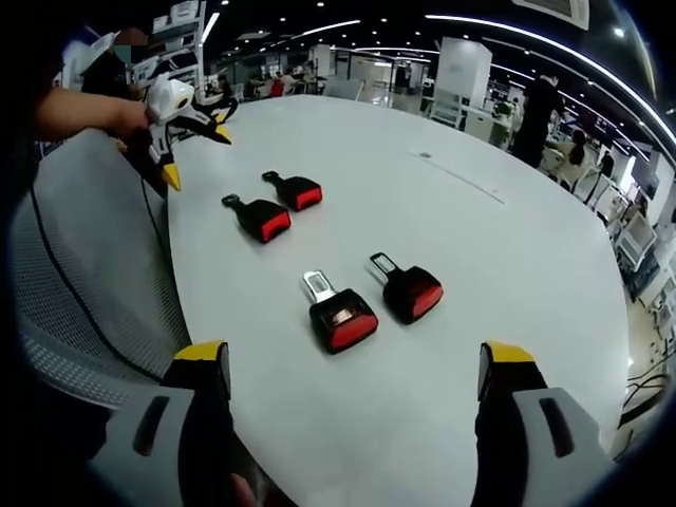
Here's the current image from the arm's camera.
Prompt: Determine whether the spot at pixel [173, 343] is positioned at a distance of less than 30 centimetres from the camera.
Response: Yep

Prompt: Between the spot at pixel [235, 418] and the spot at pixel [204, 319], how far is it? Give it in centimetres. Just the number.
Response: 11

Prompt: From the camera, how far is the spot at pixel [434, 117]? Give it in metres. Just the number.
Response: 3.17

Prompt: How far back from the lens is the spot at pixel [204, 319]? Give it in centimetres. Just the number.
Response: 21

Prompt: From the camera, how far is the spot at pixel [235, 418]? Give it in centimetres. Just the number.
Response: 14

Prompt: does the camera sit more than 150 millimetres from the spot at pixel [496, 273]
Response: Yep

